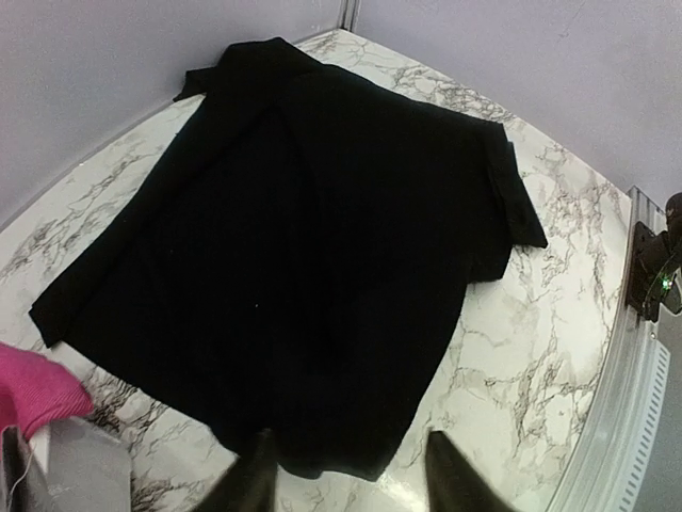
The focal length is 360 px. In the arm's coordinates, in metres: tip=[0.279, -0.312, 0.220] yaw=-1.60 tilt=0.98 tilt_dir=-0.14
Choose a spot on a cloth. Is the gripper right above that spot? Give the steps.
Cloth: at (60, 397)
Where the gripper would land: (314, 456)
Error right in the picture ≈ -0.121 m
Error up in the picture ≈ 0.007 m
Picture right, in the arm's axes = (cos(yaw), sin(yaw)) = (cos(-1.60), sin(-1.60)) = (-0.029, -1.000)
Picture up, in the arm's axes = (-sin(yaw), cos(yaw)) = (1.000, -0.029)
Move = error right × picture right + error up × picture up = -0.121 × (-0.029, -1.000) + 0.007 × (1.000, -0.029) = (0.011, 0.121) m
Target = tip + move = (0.279, -0.312) + (0.011, 0.121) = (0.290, -0.191) m
Length of the move = √(0.011² + 0.121²) = 0.121 m
Lined up (within 0.02 m)? 0.121 ≥ 0.02, so no
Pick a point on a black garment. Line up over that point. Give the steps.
Black garment: at (275, 285)
Where the gripper would land: (314, 456)
Error right in the picture ≈ -0.042 m
Error up in the picture ≈ 0.159 m
Picture right, in the arm's axes = (cos(yaw), sin(yaw)) = (cos(-1.60), sin(-1.60)) = (-0.029, -1.000)
Picture up, in the arm's axes = (-sin(yaw), cos(yaw)) = (1.000, -0.029)
Move = error right × picture right + error up × picture up = -0.042 × (-0.029, -1.000) + 0.159 × (1.000, -0.029) = (0.160, 0.037) m
Target = tip + move = (0.279, -0.312) + (0.160, 0.037) = (0.439, -0.275) m
Length of the move = √(0.160² + 0.037²) = 0.164 m
Lined up already (within 0.02 m)? 0.164 ≥ 0.02, so no
